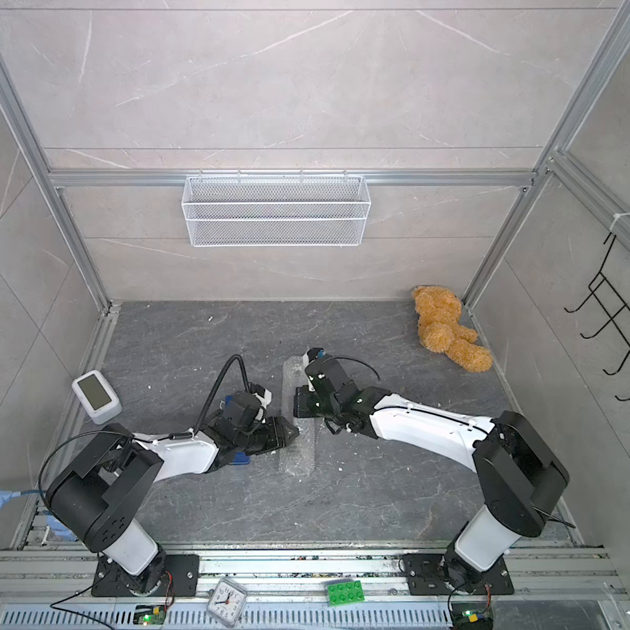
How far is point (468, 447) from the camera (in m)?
0.490
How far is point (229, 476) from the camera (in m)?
0.882
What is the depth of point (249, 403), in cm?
72.4
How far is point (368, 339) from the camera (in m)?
1.139
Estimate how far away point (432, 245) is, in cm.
111.3
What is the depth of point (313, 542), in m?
0.800
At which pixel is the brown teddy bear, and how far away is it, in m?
(438, 308), 1.103 m
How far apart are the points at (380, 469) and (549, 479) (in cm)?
45.1
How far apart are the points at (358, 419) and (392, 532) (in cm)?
33.7
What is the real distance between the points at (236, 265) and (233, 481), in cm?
61.9
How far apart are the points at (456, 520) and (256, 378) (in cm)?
56.7
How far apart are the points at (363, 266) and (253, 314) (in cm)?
36.8
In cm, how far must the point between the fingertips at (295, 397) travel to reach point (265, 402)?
7.9
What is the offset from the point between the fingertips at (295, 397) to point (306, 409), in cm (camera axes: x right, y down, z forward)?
1.7, 0.9, -10.0
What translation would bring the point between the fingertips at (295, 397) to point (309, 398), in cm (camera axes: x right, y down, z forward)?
2.2, -1.4, -10.7
